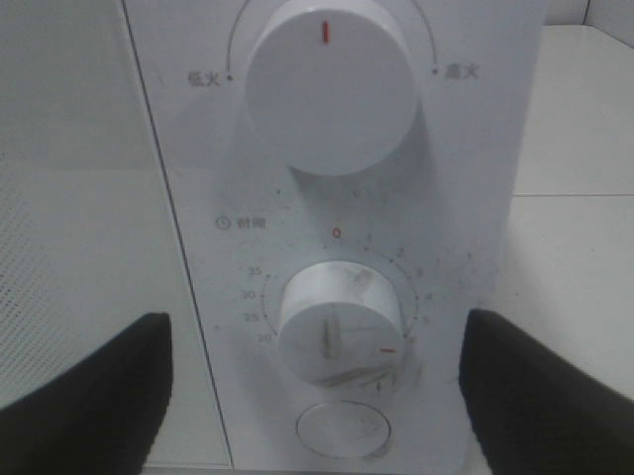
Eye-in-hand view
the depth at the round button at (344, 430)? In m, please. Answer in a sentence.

The round button at (344, 430) is at a depth of 0.190 meters.

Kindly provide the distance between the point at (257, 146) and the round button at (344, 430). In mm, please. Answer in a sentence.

The 3D distance between the point at (257, 146) and the round button at (344, 430) comes to 119 millimeters.

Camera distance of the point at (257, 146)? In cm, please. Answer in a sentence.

The z-distance from the camera to the point at (257, 146) is 13.0 centimeters.

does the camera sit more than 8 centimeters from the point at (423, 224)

Yes

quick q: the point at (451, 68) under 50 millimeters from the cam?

No

